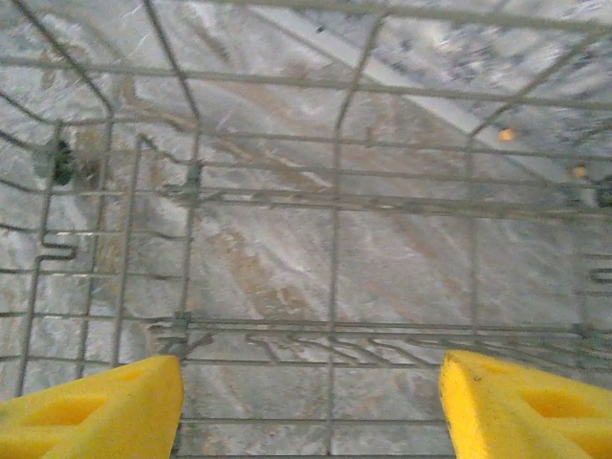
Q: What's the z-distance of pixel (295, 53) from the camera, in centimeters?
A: Around 35 centimeters.
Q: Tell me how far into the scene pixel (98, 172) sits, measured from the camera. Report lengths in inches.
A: Around 12 inches.
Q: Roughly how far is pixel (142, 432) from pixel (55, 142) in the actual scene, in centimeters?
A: Around 28 centimeters.
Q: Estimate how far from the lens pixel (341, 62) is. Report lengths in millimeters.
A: Around 355 millimeters.
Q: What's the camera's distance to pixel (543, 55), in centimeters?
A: Around 28 centimeters.
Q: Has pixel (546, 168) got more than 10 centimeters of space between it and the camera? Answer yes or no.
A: Yes.
